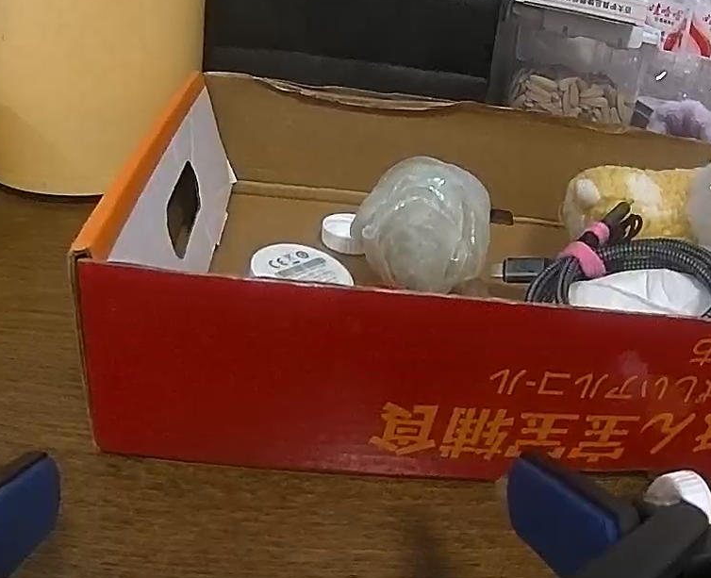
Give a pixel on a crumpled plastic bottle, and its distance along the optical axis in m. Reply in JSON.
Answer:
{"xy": [421, 229], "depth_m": 0.290}

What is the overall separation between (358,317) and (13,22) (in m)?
0.279

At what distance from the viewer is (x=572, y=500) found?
114mm

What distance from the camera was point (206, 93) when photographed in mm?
368

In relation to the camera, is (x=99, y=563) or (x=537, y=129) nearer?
(x=99, y=563)

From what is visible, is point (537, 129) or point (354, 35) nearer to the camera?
point (537, 129)

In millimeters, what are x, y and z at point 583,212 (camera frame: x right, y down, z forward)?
(114, -38, 338)

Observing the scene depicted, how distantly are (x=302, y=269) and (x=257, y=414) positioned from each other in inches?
3.31

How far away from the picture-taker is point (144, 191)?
9.28 inches

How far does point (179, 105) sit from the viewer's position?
30.9 cm

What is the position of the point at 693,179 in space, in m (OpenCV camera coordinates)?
(0.174, -0.055, 0.330)

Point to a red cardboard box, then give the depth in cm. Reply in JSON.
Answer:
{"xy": [478, 370], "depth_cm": 19.6}

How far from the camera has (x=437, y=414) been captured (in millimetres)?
204

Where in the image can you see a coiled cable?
[637, 276]

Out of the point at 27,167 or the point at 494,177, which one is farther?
the point at 494,177

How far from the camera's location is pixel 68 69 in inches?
13.45

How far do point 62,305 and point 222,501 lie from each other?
13.1 centimetres

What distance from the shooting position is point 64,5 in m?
0.326

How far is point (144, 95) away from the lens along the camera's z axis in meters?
0.368

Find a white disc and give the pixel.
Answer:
[298, 262]

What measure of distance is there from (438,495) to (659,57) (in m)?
0.503
